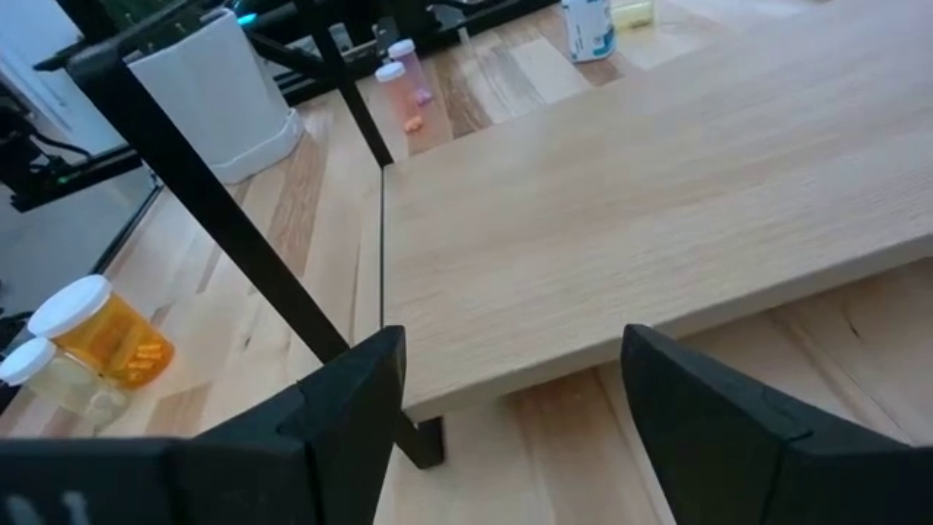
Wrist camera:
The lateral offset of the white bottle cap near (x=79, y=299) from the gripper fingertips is 0.246m left.
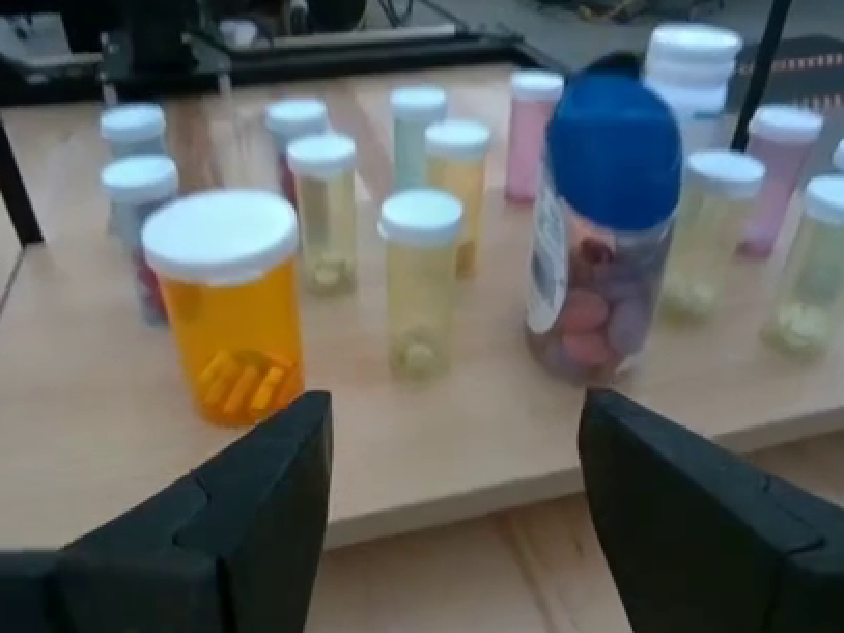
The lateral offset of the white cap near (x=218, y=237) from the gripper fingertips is 0.062m left.
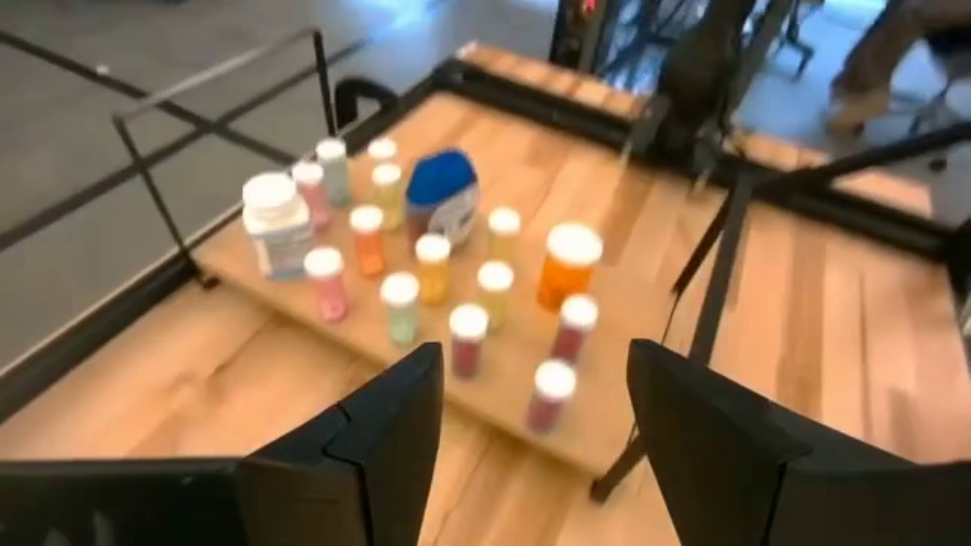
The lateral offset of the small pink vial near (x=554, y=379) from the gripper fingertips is 0.030m right.
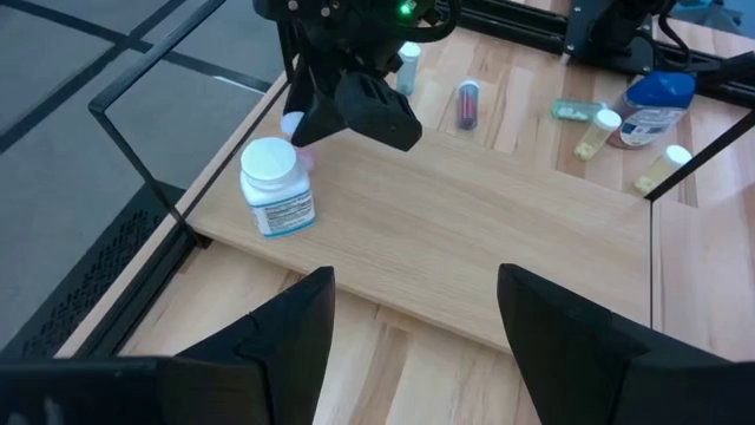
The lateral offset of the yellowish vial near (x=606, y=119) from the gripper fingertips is 0.237m right.
